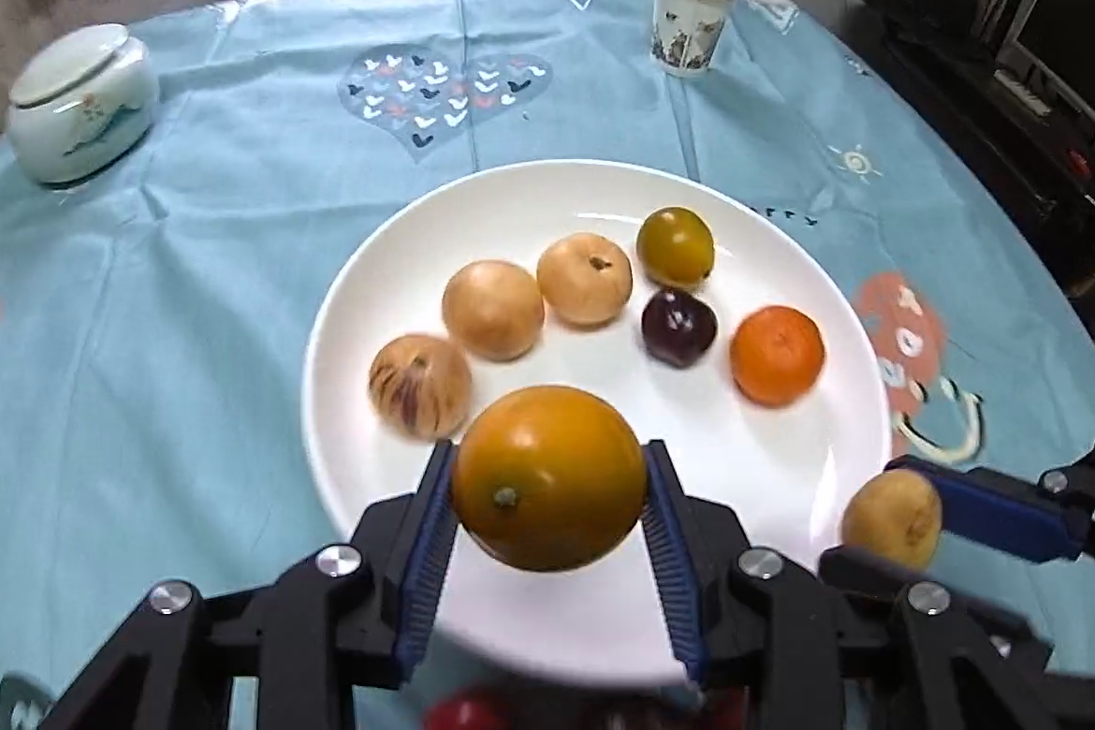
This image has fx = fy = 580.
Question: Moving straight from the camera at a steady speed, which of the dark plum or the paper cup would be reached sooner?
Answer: The dark plum.

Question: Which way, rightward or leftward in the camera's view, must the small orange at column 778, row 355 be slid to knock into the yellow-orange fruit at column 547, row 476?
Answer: Leftward.

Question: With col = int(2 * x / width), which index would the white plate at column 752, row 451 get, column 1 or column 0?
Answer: Column 1.

